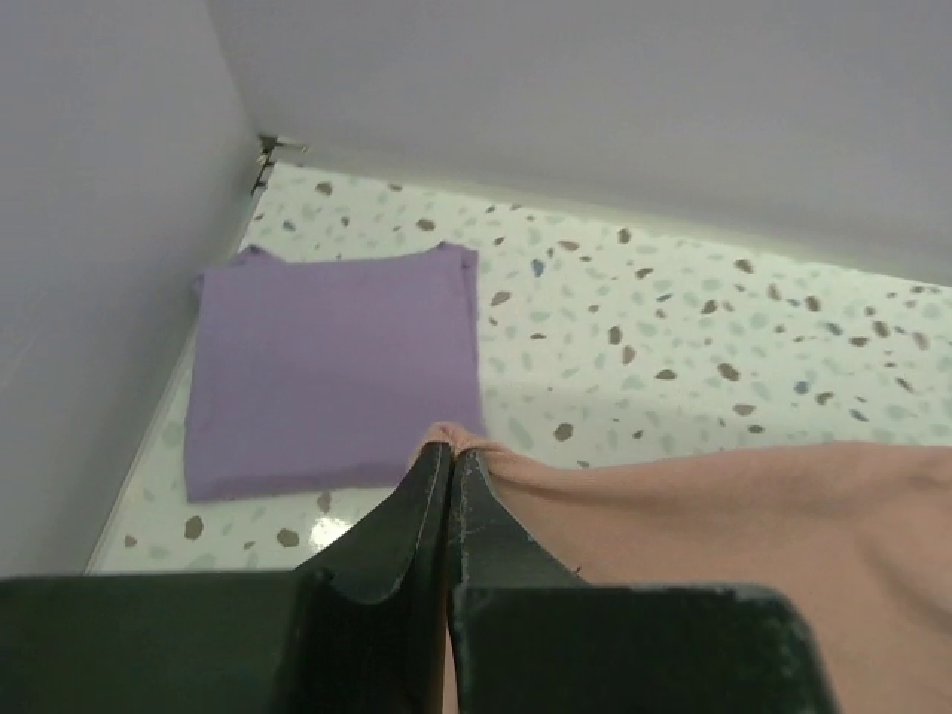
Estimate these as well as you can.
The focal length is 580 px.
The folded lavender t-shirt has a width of twenty-four centimetres.
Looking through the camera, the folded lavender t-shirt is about fifty centimetres away.
